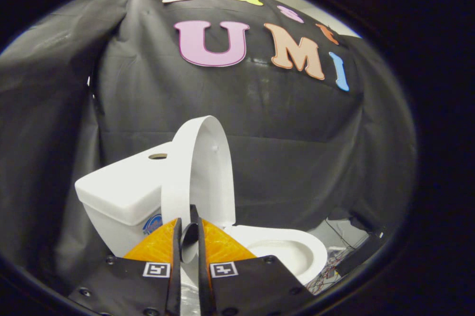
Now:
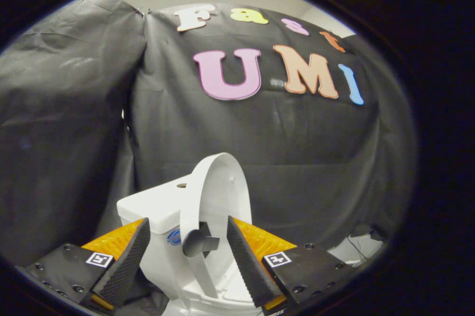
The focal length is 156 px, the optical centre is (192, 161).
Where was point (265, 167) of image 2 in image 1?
[243, 139]
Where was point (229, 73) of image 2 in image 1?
[212, 42]
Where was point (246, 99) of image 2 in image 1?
[228, 67]
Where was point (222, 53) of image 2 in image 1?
[207, 23]
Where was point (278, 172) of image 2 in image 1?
[257, 145]
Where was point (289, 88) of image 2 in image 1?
[276, 61]
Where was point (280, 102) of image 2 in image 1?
[264, 74]
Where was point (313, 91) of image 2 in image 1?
[300, 69]
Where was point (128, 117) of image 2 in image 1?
[94, 83]
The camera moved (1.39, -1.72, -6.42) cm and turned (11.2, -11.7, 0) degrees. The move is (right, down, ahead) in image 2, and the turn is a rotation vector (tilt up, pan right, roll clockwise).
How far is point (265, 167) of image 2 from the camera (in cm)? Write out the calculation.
In image 1: (243, 139)
Lens distortion: too large to triangulate
Estimated depth ≈ 62.0 cm
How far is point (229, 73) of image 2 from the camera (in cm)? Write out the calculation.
In image 1: (212, 42)
Lens distortion: too large to triangulate
Estimated depth ≈ 57.9 cm
